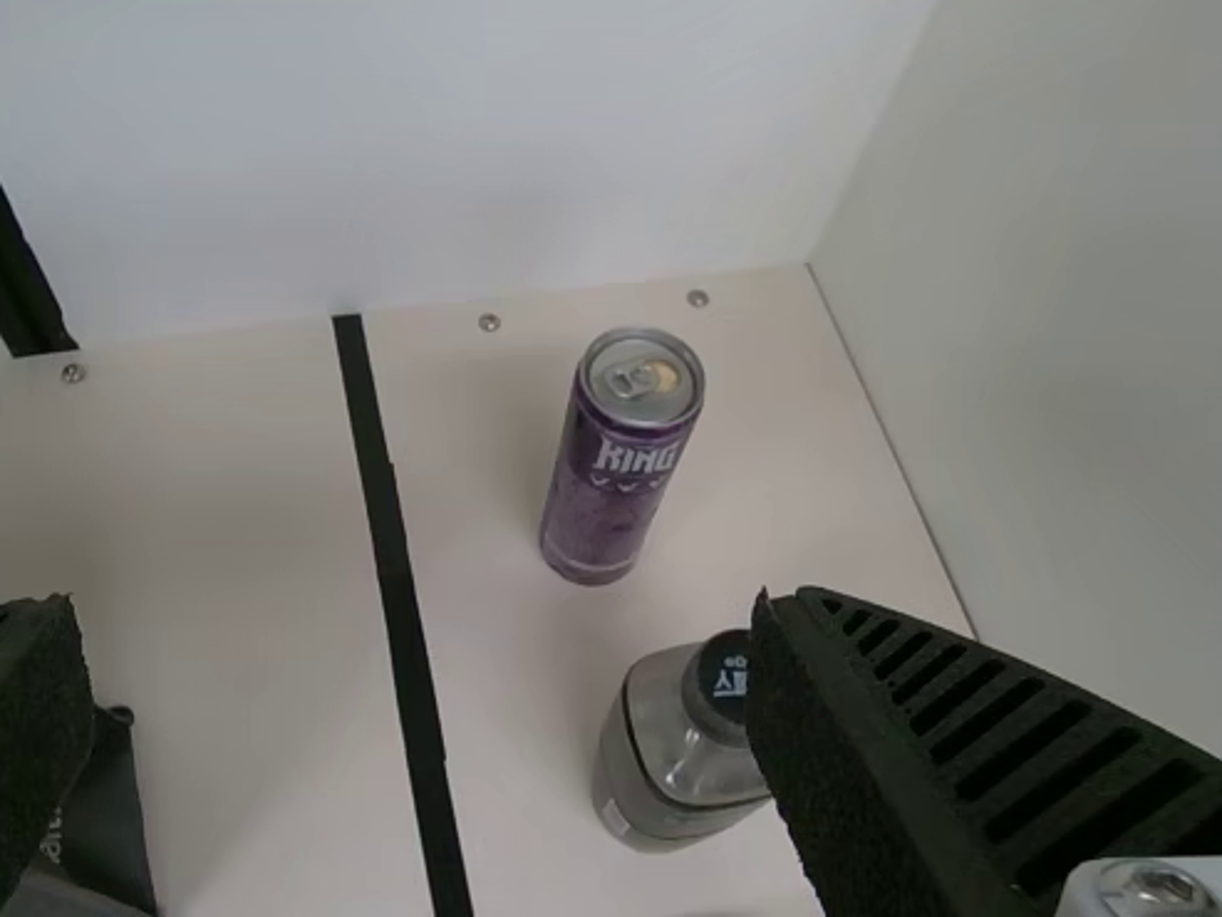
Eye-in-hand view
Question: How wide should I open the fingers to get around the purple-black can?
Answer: Close to 5.0 centimeters.

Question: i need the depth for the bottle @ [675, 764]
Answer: I'd estimate 36.4 centimeters.

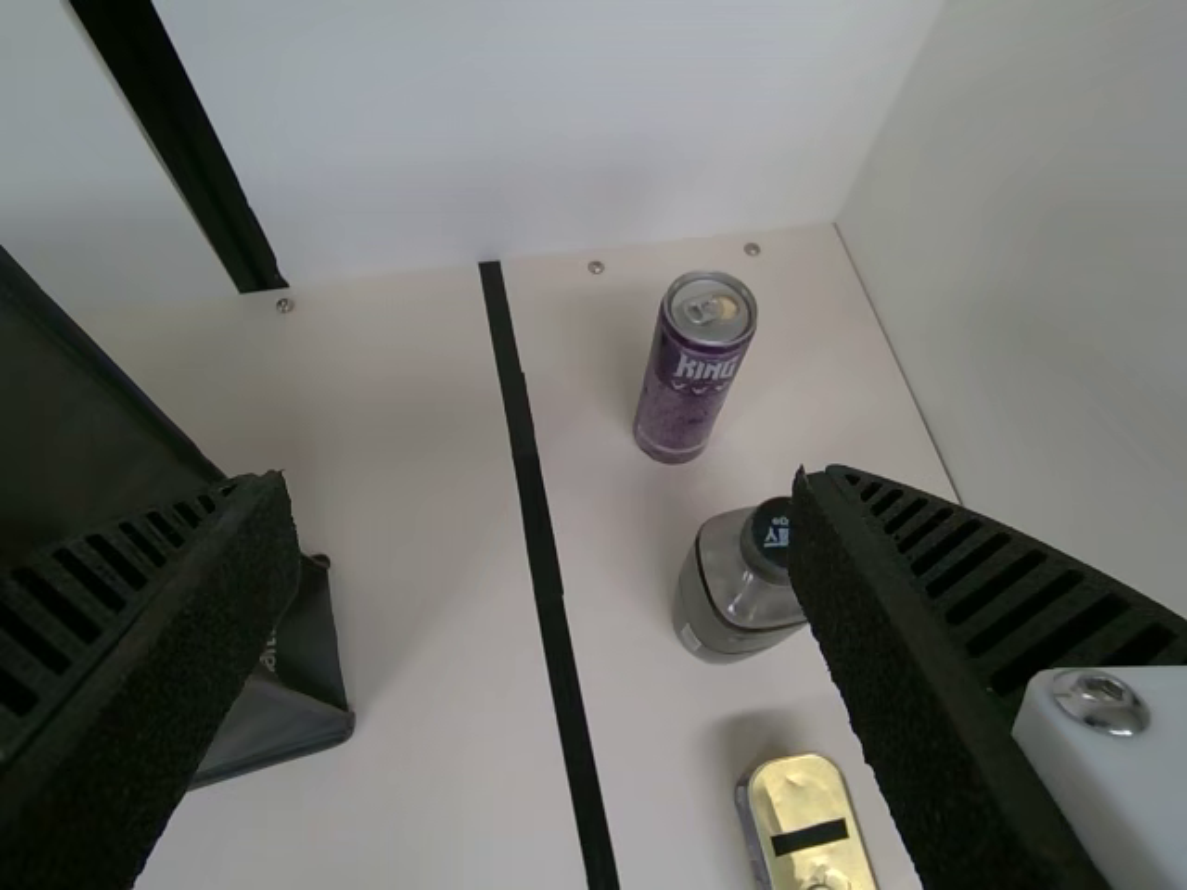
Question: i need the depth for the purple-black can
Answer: I'd estimate 41.2 centimeters.

